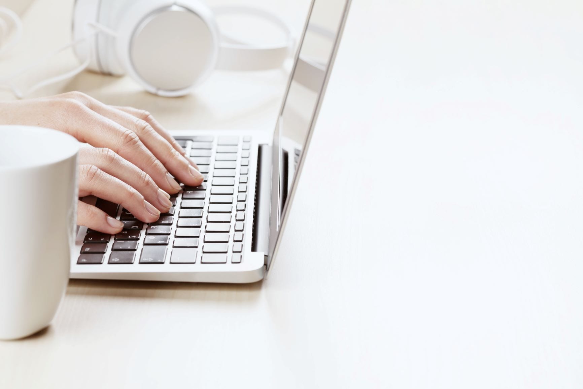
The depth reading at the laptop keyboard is 62.3 centimeters.
